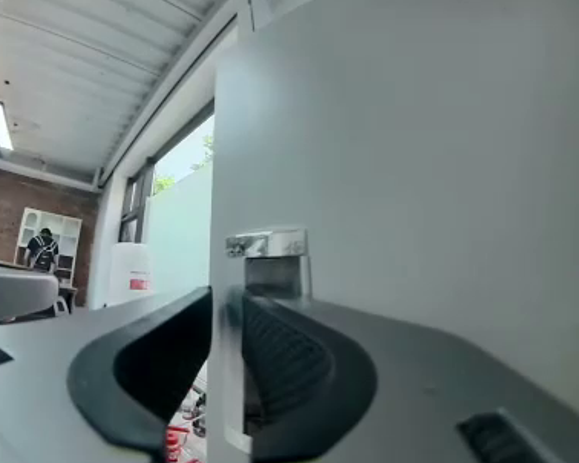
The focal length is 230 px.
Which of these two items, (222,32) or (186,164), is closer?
(222,32)

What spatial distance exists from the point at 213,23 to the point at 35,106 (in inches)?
97.30

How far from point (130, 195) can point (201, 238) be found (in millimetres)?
2238

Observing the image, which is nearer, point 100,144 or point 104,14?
point 104,14

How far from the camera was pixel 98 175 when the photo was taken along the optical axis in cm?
310.9

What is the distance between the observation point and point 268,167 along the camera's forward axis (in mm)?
118

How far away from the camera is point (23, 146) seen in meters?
1.947

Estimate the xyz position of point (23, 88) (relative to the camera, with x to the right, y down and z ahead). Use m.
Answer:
(-2.739, -1.381, 1.079)

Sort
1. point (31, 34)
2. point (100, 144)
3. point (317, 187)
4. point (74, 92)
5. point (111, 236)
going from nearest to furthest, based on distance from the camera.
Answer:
point (317, 187) → point (31, 34) → point (74, 92) → point (100, 144) → point (111, 236)

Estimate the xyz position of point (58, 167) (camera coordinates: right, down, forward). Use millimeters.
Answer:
(-3948, -912, 2646)

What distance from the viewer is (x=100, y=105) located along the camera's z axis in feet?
5.633

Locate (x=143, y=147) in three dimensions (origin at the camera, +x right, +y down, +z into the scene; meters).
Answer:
(-1.738, -0.963, 2.278)

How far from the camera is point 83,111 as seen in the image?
1714mm

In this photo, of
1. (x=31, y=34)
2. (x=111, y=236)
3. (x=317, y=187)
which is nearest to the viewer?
(x=317, y=187)

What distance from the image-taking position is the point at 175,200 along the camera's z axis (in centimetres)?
197.8

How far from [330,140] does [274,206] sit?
0.043 meters

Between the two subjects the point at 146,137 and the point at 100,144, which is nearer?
the point at 146,137

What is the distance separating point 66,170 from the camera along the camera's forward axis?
275.1 centimetres

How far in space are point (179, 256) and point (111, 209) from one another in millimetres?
2074

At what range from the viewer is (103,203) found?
3037 millimetres

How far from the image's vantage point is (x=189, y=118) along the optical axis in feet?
6.235

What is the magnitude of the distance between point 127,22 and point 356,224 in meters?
2.087

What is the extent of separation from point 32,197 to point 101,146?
5.488ft
